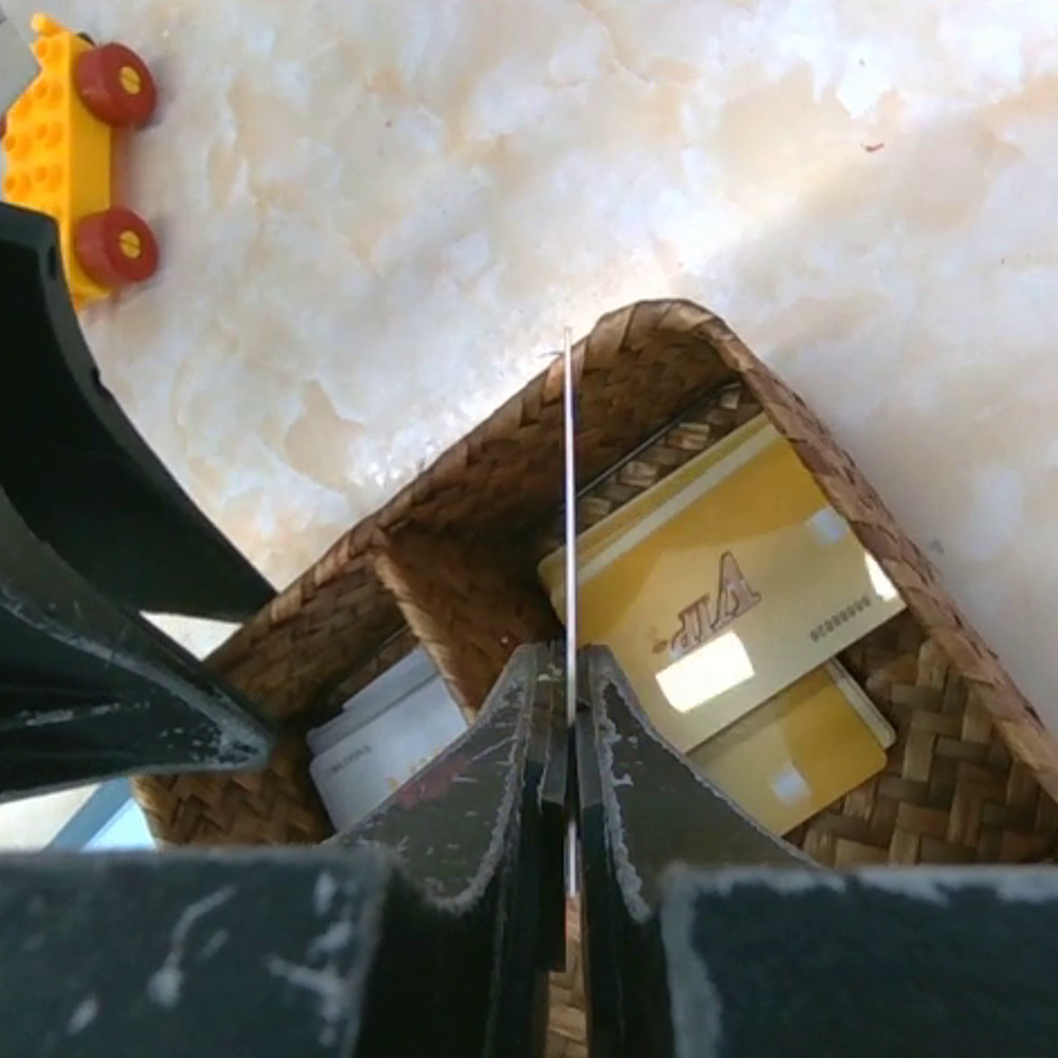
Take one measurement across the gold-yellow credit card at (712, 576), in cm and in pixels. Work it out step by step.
Actual size ≈ 6.6 cm
Edge pixels: (653, 488), (786, 686)
Size in the image = √((786 - 653)² + (686 - 488)²) = 239 px
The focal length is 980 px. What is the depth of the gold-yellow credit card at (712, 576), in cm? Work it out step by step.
Distance = focal length · actual size / size in the image = 980 · 6.6 / 239 = 27.1 cm
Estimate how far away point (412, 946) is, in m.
0.039
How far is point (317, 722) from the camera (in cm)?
31.0
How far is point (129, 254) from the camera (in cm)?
35.4
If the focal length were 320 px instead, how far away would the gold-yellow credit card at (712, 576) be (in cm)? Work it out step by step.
Distance = focal length · actual size / size in the image = 320 · 6.6 / 239 = 8.8 cm
